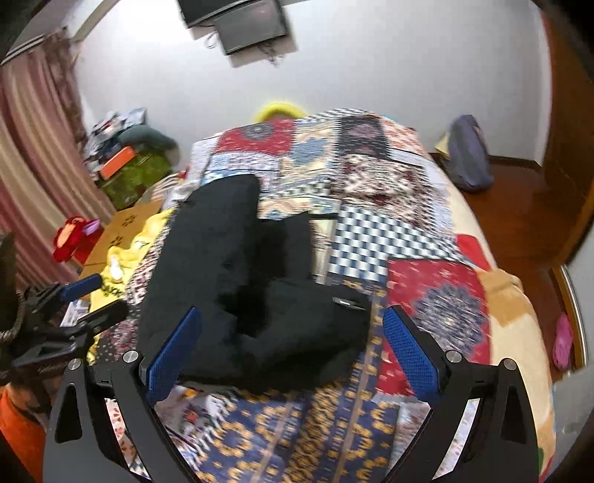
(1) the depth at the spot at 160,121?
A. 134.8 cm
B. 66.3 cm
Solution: A.
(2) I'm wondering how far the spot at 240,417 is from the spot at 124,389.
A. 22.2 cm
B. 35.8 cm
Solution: A.
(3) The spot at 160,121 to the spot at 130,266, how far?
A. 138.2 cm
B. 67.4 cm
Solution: A.
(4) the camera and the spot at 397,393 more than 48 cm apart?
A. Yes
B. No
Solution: B.
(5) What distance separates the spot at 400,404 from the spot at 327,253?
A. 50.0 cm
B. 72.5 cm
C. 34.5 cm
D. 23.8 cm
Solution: D.
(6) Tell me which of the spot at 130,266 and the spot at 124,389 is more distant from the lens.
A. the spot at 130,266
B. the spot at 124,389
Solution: A.
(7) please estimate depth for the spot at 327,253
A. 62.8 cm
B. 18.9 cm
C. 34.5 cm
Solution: C.
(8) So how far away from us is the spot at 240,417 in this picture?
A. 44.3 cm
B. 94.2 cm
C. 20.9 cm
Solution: C.
